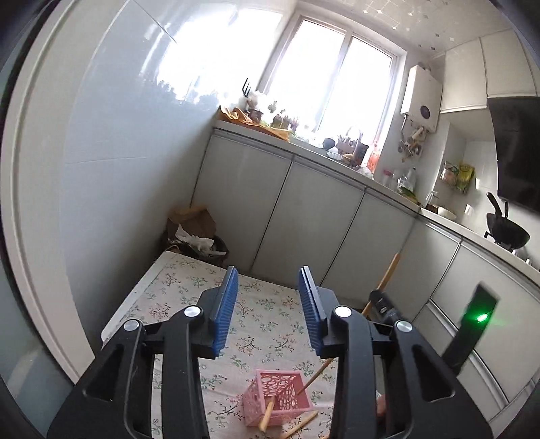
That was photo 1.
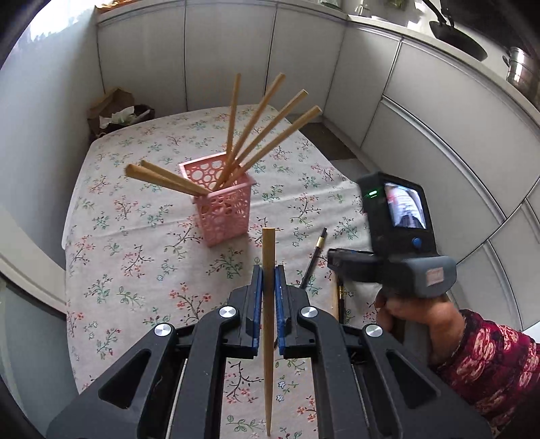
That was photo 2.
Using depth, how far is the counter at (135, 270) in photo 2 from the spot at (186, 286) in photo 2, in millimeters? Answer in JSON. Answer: {"result_mm": 83}
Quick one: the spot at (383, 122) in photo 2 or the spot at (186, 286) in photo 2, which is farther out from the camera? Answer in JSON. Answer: {"result": "spot at (383, 122) in photo 2"}
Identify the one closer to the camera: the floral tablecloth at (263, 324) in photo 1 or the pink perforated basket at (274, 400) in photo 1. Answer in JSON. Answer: {"result": "pink perforated basket"}
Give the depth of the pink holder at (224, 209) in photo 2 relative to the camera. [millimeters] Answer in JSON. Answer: {"result_mm": 242}
